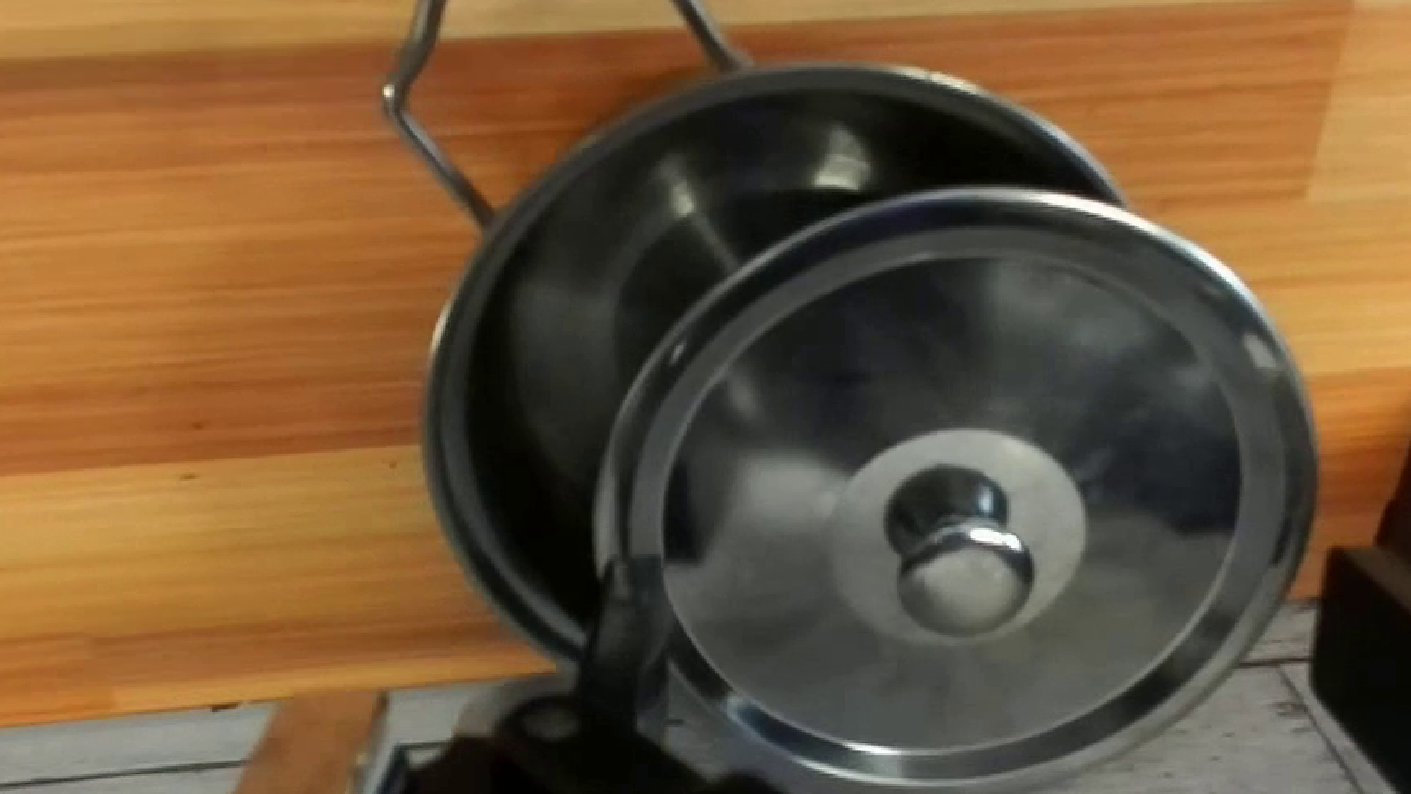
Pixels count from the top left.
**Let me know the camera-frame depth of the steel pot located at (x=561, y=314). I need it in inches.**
About 6.3 in from the camera.

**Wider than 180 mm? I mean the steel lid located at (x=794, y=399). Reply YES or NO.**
NO

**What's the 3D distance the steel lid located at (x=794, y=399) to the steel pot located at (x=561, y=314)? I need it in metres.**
About 0.035 m apart.

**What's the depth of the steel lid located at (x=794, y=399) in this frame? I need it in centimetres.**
Somewhere near 14.9 cm.

